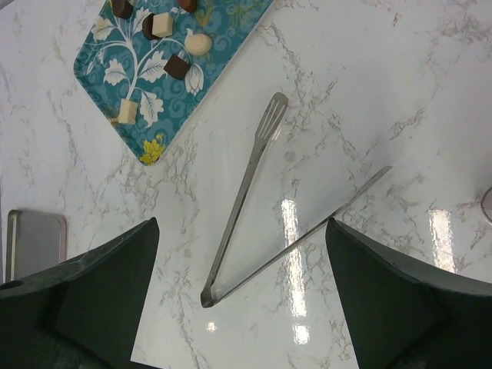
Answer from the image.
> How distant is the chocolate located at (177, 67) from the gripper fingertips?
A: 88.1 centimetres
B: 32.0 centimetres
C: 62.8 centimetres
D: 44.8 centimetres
B
